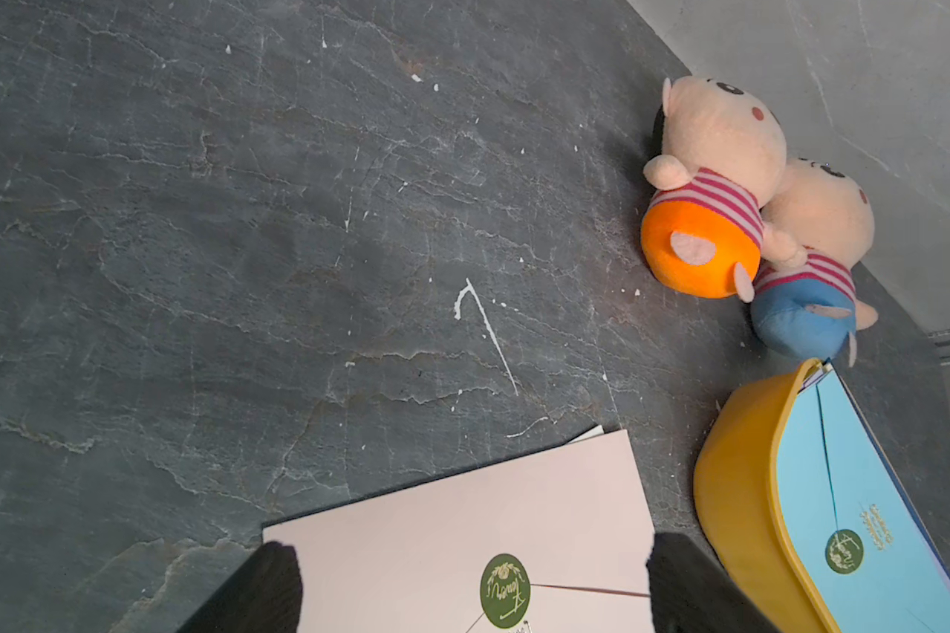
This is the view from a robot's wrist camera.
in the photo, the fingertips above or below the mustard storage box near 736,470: Below.
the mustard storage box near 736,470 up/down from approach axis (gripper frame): 15cm down.
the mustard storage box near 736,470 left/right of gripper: Right.
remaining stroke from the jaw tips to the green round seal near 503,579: 10cm.
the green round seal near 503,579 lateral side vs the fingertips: Right.
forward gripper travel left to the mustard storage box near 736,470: 17cm.
